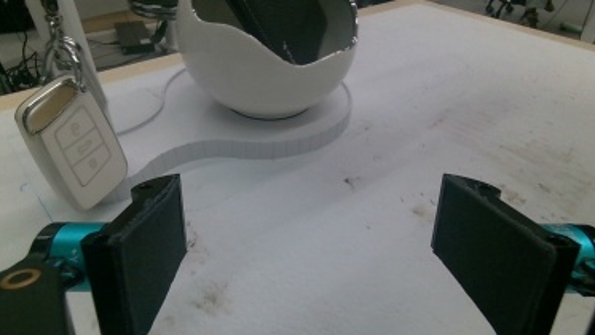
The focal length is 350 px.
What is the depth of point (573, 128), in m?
0.323
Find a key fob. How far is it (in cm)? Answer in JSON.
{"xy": [64, 125], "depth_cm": 17.8}
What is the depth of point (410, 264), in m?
0.198
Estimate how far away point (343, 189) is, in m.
0.243
